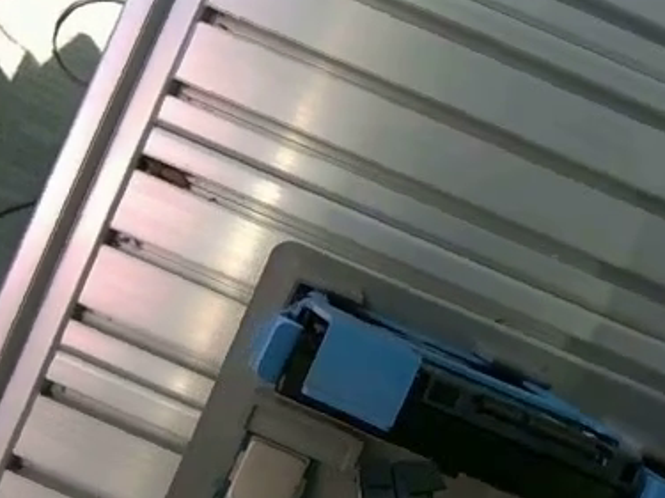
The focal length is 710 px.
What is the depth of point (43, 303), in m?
0.34
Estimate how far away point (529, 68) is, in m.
0.35
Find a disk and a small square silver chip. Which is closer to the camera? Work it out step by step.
Disk: pixel (460, 401), depth ≈ 19.0 cm
Small square silver chip: pixel (266, 482), depth ≈ 32.3 cm
Comparison: 19.0 < 32.3
Closer to the camera: disk
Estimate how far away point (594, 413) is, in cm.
33.7
